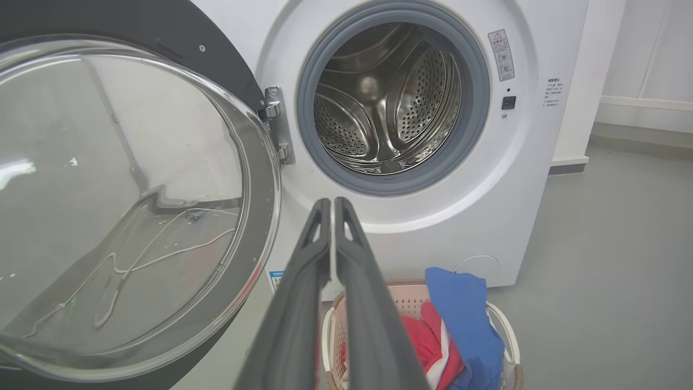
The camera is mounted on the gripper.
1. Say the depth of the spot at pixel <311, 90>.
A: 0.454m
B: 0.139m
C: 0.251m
A: 0.454m
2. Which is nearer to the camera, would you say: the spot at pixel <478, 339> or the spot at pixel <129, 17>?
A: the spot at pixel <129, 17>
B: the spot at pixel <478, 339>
A: the spot at pixel <129, 17>
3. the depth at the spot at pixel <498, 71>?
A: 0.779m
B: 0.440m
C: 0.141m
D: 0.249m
B: 0.440m
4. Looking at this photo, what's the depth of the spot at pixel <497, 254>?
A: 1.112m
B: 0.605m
B: 0.605m
